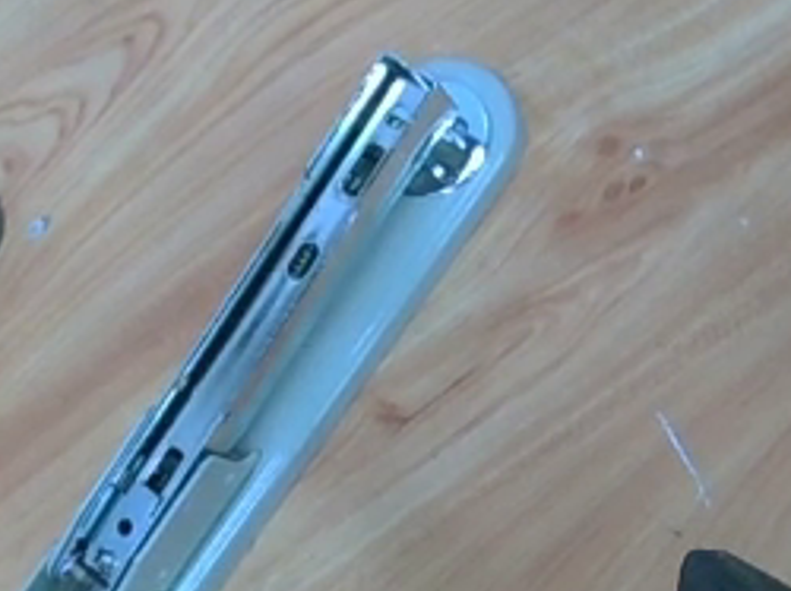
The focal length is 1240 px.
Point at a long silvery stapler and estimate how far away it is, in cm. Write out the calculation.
Pixel: (422, 146)
Endpoints: (90, 499), (218, 585)
Span in pixels = √((218 − 90)² + (585 − 499)²) = 154 px
Actual span ≈ 3.7 cm
Distance = focal length × actual span ÷ span in pixels = 1240 × 3.7 ÷ 154 = 29.8 cm
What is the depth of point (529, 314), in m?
0.280
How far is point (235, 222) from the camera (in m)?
0.309
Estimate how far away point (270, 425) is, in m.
0.288
